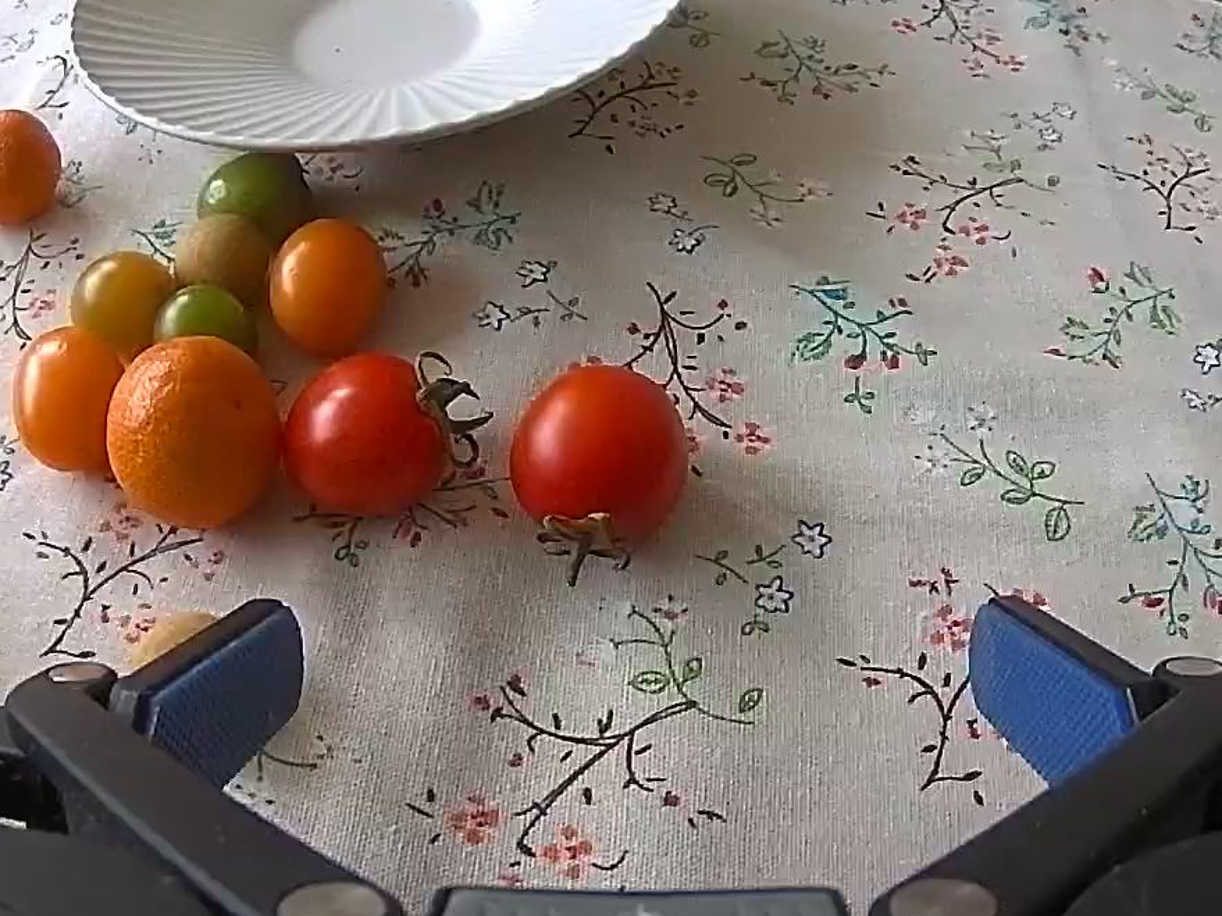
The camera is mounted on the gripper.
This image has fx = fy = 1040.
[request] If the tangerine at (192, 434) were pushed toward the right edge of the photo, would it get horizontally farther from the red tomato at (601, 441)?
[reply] no
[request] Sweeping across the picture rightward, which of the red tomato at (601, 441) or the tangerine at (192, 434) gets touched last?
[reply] the red tomato
